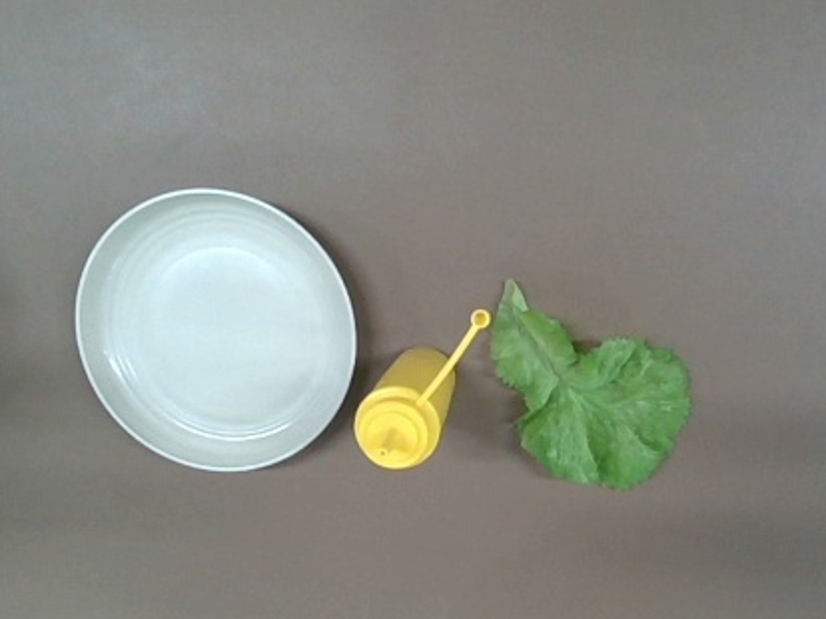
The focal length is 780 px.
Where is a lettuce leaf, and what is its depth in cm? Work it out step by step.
Position in the image: (607, 408)
Edges: (496, 362), (673, 440)
Size in pixels = √((673 − 496)² + (440 − 362)²) = 193 px
Actual size ≈ 13.9 cm
Distance = focal length × actual size ÷ size in pixels = 780 × 13.9 ÷ 193 = 56.2 cm
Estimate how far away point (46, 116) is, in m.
0.525
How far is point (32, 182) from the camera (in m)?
0.537
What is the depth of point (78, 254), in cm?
54.8
